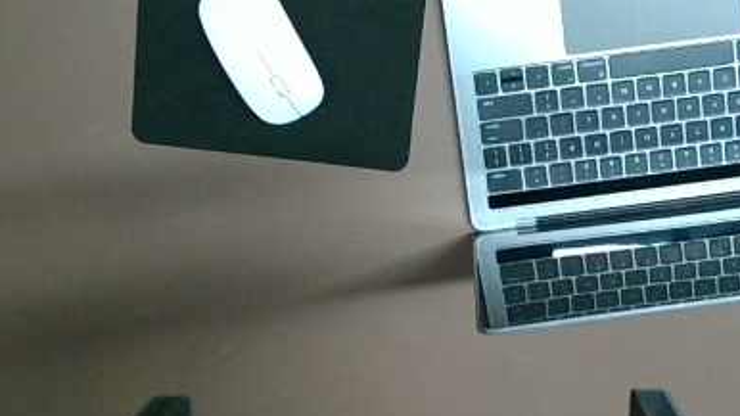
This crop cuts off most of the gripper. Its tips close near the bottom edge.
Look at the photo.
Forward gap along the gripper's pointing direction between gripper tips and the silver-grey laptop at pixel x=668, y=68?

388 millimeters

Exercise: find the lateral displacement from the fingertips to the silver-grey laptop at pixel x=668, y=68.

160 millimeters right

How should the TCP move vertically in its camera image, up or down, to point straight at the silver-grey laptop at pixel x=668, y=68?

up

